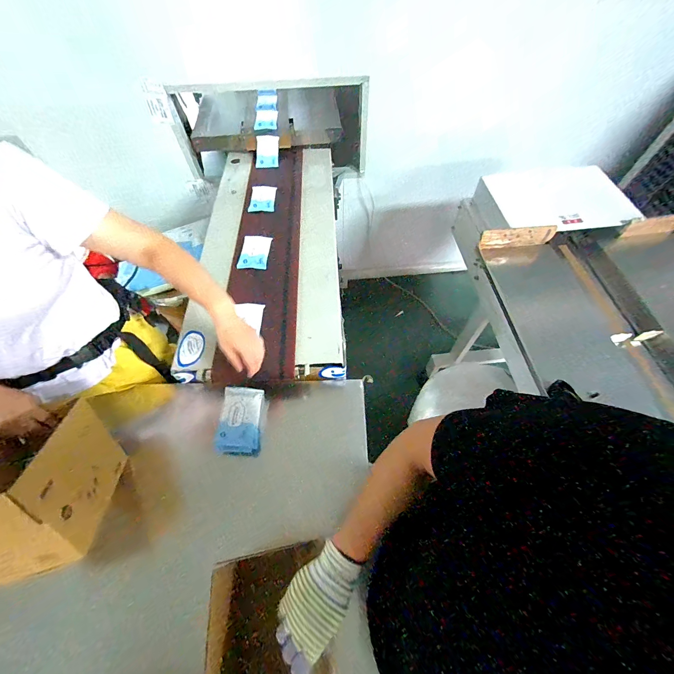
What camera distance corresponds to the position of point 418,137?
50.82 inches

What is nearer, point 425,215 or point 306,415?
point 306,415

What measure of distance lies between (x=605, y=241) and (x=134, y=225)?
1.173 m

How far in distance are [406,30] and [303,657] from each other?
5.393ft

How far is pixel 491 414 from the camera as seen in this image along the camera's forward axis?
34.7 centimetres

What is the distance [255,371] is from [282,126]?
4.061 ft

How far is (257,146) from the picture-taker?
4.283ft

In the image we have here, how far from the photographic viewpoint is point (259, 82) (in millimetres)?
1532

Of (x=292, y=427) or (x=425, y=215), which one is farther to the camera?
(x=425, y=215)

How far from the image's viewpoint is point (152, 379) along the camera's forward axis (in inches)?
31.77

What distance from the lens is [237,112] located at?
4.861ft

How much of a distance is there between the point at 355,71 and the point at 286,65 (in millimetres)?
394

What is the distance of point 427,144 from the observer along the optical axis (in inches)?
49.82

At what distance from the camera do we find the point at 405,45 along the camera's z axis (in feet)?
3.535

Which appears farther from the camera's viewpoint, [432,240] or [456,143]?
[432,240]

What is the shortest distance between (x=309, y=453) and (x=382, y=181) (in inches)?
53.77

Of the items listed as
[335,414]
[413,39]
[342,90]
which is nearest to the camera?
[335,414]

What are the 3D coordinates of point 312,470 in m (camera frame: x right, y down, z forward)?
(-0.067, 0.367, 0.826)

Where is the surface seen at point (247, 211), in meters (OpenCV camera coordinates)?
(-0.322, -0.451, 1.082)

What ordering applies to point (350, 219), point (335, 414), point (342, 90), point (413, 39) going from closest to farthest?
point (335, 414)
point (413, 39)
point (342, 90)
point (350, 219)

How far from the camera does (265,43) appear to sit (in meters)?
1.405

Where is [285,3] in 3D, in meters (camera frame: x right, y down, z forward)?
(-0.218, -1.403, 1.266)

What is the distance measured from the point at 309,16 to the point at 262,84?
393 millimetres
